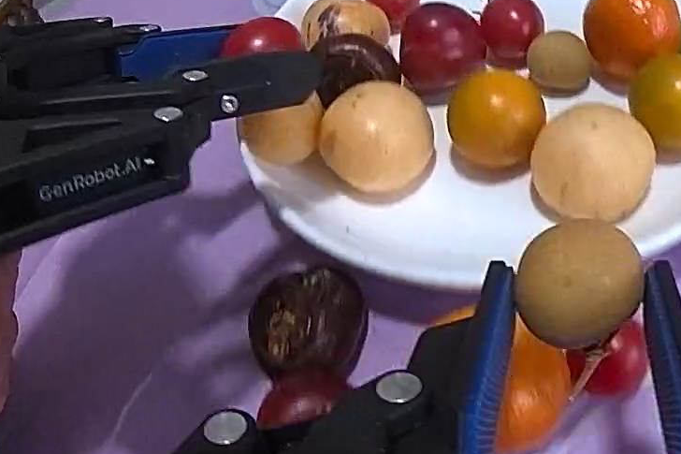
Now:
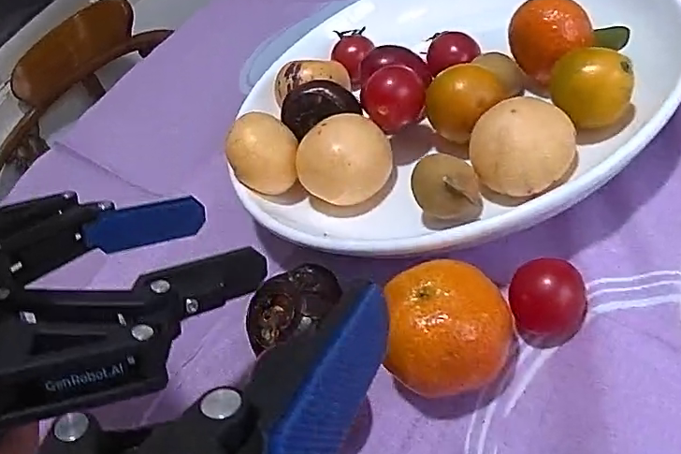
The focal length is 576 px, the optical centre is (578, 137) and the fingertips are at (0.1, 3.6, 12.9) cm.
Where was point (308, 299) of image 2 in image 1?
[326, 312]
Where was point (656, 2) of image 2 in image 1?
out of view
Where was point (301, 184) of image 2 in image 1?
[323, 157]
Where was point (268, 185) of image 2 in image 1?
[284, 154]
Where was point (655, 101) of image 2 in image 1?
out of view
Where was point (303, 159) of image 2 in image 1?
[329, 129]
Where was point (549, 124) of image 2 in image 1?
[631, 145]
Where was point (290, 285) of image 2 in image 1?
[304, 291]
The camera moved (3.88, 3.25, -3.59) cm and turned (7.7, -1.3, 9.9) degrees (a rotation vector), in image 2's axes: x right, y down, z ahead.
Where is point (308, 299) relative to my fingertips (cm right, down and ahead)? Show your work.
Match in image 1: (326, 312)
Lens distortion: significant, but it mostly cancels in the depth
Without the rotation = (326, 312) rotated by (-7.7, 1.3, -9.9) degrees = (370, 441)
Parallax in y = 441 − 299 = 142 px
Pixels from centre = 441 − 137 = 304 px
Depth = (focal length × move down − pixels from centre × move ahead) / parallax = (576 × 3.25 − 304 × (-3.59)) / 142 = (1872 − (-1091.36)) / 142 = 2963.36 / 142 = 20.9 cm
Right of the camera ≈ -11.0 cm
Down from the camera ≈ 6.5 cm
From the fingertips = (right, down, depth) − fingertips = (-11.0, 6.5, 20.9) − (0.1, 3.6, 12.9) = (-11.1, 2.9, 8.0) cm
Between the fingers? no
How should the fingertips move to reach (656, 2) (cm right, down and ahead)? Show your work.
Match in image 1: out of view, so can't triangulate
Estimated depth ≈ 31.4 cm
Right of the camera ≈ 4.4 cm
Down from the camera ≈ -7.6 cm
From the fingertips = (right, down, depth) − fingertips = (4.4, -7.6, 31.4) − (0.1, 3.6, 12.9) = (4.3, -11.2, 18.5) cm
Between the fingers? no
